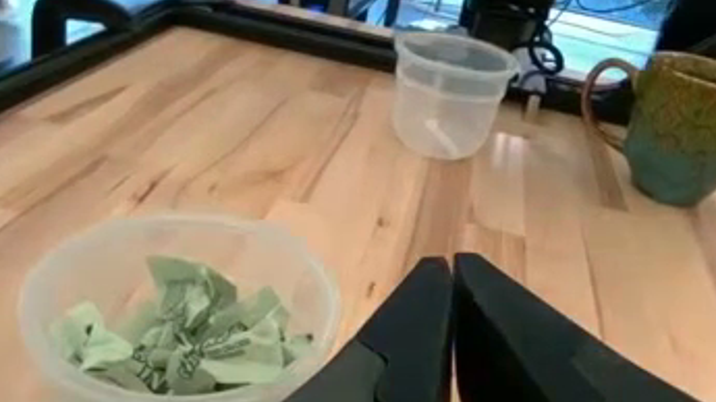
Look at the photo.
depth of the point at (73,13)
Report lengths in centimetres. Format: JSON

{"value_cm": 68}

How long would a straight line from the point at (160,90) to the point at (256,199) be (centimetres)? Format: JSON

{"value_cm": 20}

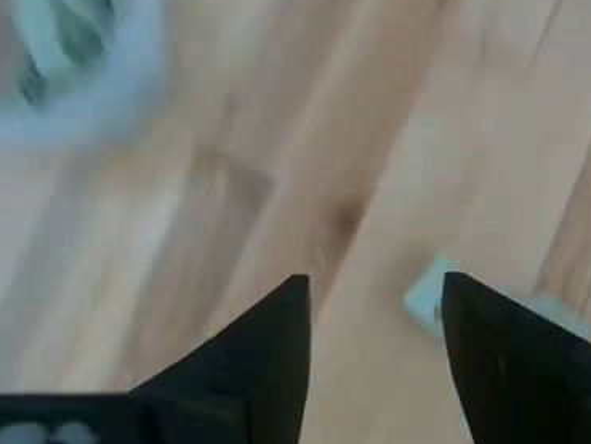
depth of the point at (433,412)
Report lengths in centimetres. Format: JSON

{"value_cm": 24}

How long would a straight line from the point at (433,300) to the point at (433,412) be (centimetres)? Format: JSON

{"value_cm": 5}

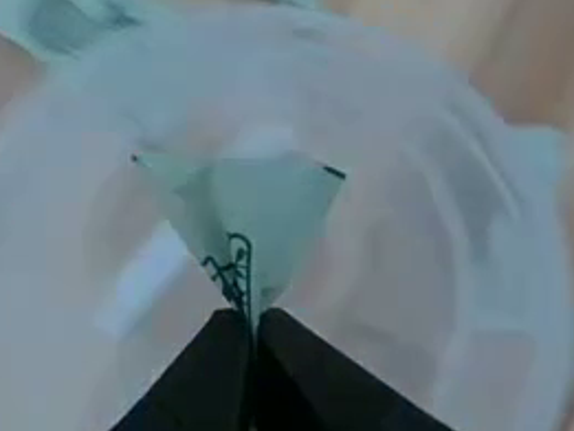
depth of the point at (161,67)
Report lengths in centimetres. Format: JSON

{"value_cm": 19}

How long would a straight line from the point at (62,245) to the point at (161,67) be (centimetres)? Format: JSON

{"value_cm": 6}

